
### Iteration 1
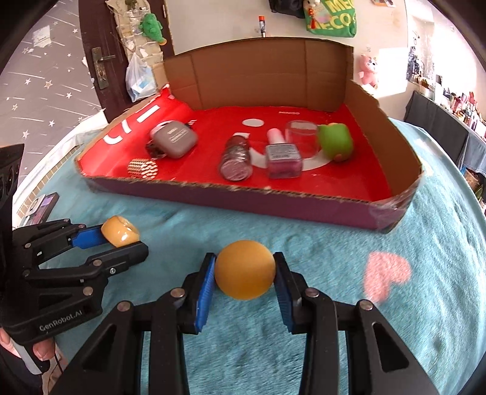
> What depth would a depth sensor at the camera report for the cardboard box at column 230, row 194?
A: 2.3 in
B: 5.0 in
B: 5.0 in
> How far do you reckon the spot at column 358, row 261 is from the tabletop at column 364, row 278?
0.6 in.
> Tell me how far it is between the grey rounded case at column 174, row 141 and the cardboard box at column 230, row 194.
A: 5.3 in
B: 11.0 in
A: 5.3 in

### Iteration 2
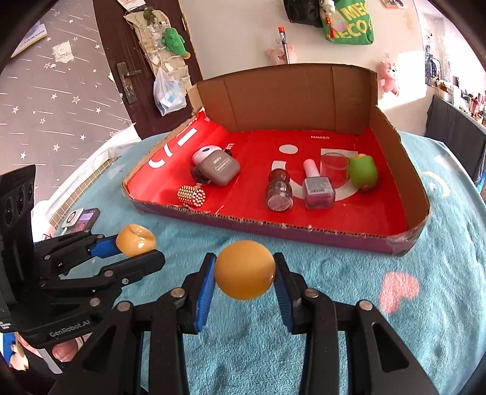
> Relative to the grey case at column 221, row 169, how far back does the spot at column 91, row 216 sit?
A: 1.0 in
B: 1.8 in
B: 1.8 in

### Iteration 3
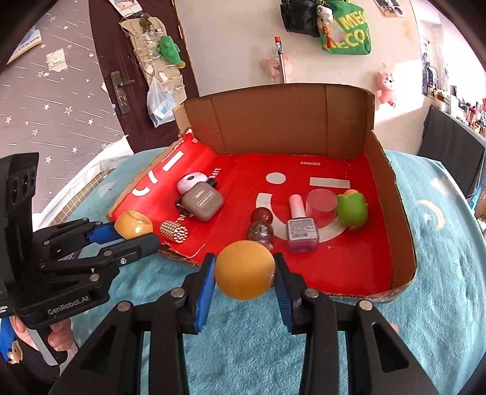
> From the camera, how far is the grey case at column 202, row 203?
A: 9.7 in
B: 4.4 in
A: 9.7 in
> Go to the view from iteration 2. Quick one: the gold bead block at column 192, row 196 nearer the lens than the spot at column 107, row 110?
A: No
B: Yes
B: Yes
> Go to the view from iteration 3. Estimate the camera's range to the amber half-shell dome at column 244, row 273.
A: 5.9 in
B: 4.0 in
B: 4.0 in
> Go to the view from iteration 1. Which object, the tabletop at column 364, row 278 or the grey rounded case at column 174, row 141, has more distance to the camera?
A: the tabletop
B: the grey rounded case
B: the grey rounded case
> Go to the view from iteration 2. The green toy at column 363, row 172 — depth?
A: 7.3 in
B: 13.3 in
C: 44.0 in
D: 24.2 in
A: 7.3 in
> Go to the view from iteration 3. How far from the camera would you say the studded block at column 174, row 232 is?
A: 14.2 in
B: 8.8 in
B: 8.8 in
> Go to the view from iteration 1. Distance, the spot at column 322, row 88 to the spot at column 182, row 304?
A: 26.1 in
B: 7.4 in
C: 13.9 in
C: 13.9 in
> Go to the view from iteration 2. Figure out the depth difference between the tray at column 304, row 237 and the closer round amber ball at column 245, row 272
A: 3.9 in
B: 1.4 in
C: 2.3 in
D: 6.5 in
C: 2.3 in
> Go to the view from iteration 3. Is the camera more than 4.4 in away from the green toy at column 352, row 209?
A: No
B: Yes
B: Yes
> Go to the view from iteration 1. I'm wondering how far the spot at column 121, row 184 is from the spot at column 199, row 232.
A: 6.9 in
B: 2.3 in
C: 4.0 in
C: 4.0 in
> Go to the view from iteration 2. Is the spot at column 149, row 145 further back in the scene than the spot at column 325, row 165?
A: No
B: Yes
B: Yes
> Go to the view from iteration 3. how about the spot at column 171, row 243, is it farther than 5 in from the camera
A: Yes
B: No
A: Yes
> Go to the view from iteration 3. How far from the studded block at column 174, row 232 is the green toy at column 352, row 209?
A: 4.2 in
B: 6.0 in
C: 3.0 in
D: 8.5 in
D: 8.5 in
